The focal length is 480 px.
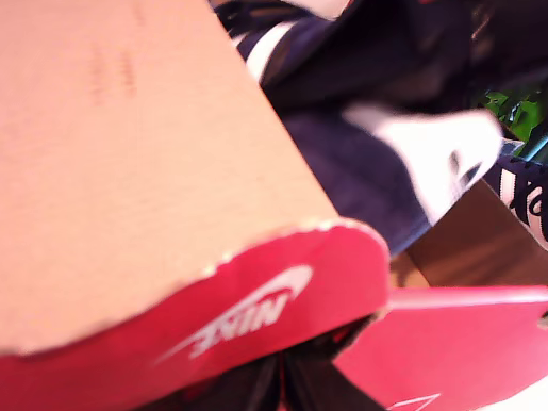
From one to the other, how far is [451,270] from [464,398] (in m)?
0.115

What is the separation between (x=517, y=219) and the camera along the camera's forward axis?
11.95 inches

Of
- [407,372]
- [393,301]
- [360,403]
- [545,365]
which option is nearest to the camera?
[360,403]

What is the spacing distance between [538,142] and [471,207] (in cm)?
45.9

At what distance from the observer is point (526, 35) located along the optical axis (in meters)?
0.186

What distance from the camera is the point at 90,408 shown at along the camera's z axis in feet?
0.293

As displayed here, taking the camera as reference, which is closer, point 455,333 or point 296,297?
point 296,297

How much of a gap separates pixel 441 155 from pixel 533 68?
47mm

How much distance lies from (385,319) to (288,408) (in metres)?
0.034

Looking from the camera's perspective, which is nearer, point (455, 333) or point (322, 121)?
point (455, 333)

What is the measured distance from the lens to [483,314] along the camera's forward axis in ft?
0.500

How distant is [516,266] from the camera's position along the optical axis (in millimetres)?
299

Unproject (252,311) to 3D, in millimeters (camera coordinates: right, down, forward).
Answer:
(-4, 20, 91)

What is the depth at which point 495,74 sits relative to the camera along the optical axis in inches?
7.58

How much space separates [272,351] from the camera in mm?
108

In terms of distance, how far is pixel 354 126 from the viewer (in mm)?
206

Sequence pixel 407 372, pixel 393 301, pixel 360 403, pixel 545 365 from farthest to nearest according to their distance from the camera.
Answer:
pixel 545 365, pixel 407 372, pixel 393 301, pixel 360 403

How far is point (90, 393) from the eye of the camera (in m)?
0.086

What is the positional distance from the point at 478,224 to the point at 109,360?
11.56 inches

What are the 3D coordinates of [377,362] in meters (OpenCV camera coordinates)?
(0.032, 0.049, 0.147)

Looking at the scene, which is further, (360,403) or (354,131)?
(354,131)

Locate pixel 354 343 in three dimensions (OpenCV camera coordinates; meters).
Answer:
(0.022, 0.037, 0.127)
